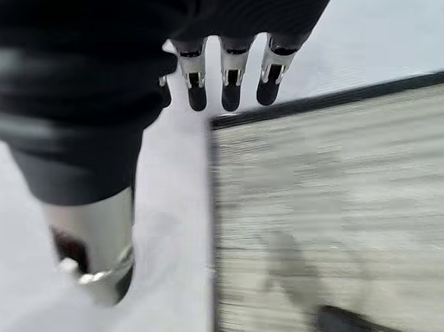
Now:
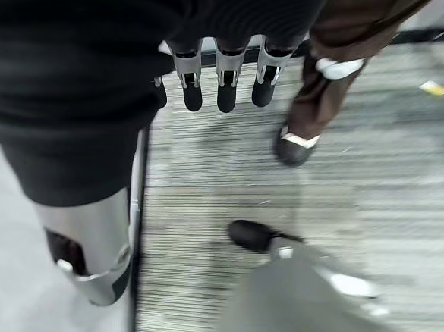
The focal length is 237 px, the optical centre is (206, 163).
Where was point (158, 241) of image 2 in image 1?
[236, 315]
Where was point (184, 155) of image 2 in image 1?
[257, 218]
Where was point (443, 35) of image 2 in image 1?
out of view
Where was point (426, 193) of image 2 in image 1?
out of view
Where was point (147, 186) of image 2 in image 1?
[220, 252]
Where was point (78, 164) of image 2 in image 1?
on the gripper
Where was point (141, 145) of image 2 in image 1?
[214, 210]
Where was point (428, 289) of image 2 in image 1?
out of view
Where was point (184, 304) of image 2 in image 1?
out of view
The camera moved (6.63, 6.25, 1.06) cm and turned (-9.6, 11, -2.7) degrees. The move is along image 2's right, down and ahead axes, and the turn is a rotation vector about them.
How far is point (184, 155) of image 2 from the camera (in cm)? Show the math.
Same point in image 1: (257, 218)
Lens distortion: small
With the camera's turn undone = (257, 218) rotated by (9.6, -11, 2.7) degrees = (208, 178)
Parallax in x = 208 - 184 = 24 px
Pixels from centre = 208 - 206 = 2 px
Depth = (focal length * move right - pixels from centre * move ahead) / parallax = (237 * 6.63 - 2 * 1.06) / 24 = (1571.31 - 2.12) / 24 = 1569.19 / 24 = 65.4 cm
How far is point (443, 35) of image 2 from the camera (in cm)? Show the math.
Same point in image 1: out of view, so can't triangulate
Depth: about 54.1 cm
